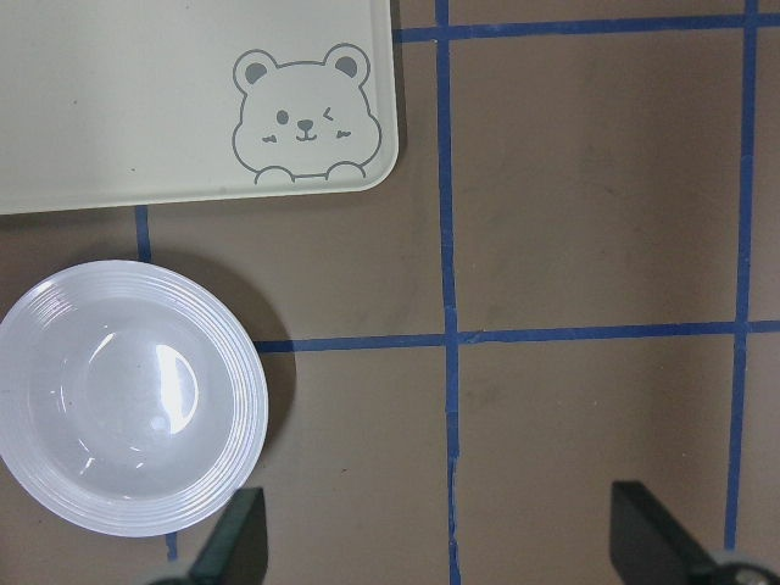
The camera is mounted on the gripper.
Which way is the round plate at column 134, row 395 from the fingertips, left or right, and how far?
1) right 8.9 in
2) left 8.9 in
2
After going 17 in forward, am I still short of the tray at column 141, row 100?
1) Yes
2) No
2
Self-check: in my camera frame, up or down to aim at the tray at column 141, row 100?
1) down
2) up
2
How far ahead, along the approach direction, is the round plate at column 134, row 395 from the gripper fingers?
1) 6.7 in
2) 21.7 in
3) 12.0 in
3
Need the left-right offset of the tray at column 141, row 100 wrt the fingertips.
1) left 8.2 in
2) right 8.2 in
1
